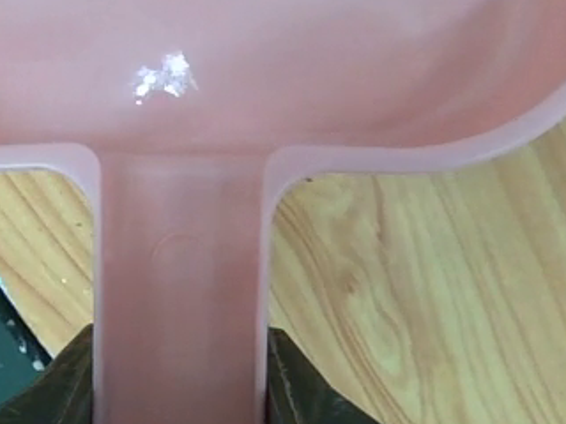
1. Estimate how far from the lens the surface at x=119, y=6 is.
136 millimetres
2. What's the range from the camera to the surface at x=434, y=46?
141 millimetres
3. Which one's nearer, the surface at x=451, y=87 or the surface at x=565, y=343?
the surface at x=451, y=87
